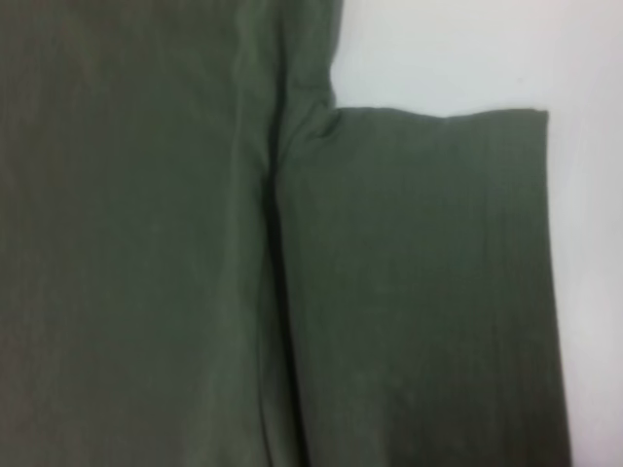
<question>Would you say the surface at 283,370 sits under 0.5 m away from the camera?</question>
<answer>Yes</answer>
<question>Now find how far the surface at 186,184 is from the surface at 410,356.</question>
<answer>About 0.123 m</answer>
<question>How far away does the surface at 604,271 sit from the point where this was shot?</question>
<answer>About 0.193 m</answer>
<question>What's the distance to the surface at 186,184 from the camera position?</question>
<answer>About 0.260 m</answer>
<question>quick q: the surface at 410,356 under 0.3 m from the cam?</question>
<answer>Yes</answer>
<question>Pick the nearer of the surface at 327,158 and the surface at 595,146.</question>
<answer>The surface at 595,146</answer>
